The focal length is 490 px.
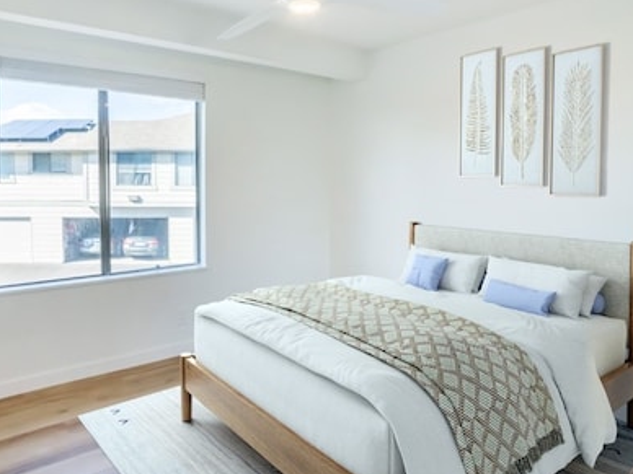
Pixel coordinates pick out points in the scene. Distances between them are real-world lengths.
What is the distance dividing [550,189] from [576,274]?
622 mm

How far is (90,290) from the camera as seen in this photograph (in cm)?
351

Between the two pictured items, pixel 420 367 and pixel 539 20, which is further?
pixel 539 20

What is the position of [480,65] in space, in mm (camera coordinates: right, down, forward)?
(1204, -1273, 3677)

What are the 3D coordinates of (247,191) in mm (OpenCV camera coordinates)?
(-621, -409, 4321)

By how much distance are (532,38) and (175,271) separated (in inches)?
123

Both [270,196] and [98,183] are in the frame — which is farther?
[270,196]

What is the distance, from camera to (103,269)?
3646 millimetres

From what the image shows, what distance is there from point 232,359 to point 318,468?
79 cm

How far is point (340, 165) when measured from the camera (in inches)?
192

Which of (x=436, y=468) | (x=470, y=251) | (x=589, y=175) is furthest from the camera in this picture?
(x=470, y=251)

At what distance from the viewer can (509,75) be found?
353 cm

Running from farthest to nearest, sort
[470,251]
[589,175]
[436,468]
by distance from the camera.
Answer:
[470,251]
[589,175]
[436,468]

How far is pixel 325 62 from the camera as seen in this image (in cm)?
418

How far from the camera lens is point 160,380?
3.54 m

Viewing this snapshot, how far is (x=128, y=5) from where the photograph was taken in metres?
3.01

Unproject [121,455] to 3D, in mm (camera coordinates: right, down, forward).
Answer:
(-1030, 1144, 2601)

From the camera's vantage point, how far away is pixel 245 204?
14.2ft

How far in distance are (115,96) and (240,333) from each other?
2138 millimetres

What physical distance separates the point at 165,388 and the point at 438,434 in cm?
218

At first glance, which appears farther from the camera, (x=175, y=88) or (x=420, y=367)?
(x=175, y=88)

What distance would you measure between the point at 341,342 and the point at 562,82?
2316 mm

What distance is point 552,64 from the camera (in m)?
3.32
